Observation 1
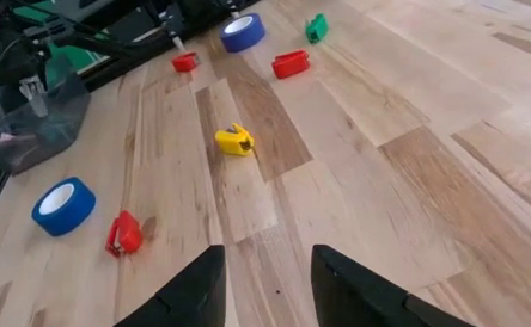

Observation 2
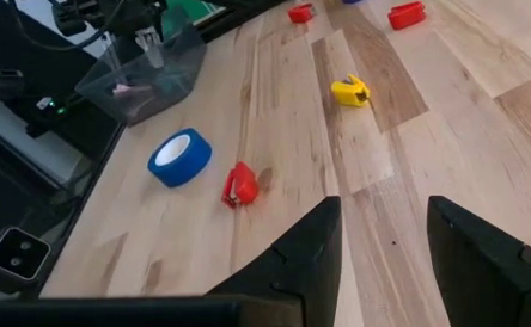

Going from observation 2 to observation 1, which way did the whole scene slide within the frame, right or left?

left

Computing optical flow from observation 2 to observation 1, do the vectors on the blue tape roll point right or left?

left

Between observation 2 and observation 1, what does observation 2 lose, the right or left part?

right

